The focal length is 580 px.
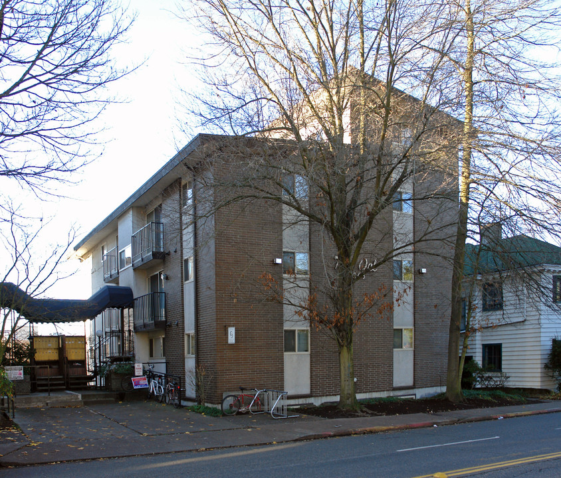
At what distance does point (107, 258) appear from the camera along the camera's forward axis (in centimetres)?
2888

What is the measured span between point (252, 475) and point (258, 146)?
901cm

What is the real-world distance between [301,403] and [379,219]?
667 centimetres

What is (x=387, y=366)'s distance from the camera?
2025 centimetres

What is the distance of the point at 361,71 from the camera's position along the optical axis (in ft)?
51.6

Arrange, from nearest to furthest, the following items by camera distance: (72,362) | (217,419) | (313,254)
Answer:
(217,419), (313,254), (72,362)

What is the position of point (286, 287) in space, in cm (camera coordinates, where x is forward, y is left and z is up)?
(1862, -18, -155)

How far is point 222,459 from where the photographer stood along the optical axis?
1039 cm

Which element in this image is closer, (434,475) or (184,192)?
(434,475)

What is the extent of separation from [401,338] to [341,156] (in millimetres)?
8689

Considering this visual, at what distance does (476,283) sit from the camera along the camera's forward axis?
16.9 metres

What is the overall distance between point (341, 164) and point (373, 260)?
3171 millimetres

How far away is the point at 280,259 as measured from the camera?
1850cm

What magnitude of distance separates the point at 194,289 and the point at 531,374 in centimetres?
1500

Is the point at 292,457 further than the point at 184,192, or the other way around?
the point at 184,192

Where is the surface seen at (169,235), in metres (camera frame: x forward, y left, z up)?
(21.36, 4.09, 0.14)

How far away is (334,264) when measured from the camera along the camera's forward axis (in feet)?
60.8

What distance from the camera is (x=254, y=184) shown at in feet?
48.9

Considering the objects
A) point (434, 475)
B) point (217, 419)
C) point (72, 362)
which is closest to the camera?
point (434, 475)

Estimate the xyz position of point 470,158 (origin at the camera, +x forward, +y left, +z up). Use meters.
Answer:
(15.48, -5.08, 2.16)

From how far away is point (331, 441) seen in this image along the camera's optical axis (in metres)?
12.6

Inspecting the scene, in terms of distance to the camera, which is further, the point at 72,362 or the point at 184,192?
the point at 72,362

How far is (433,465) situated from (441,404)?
33.8 feet
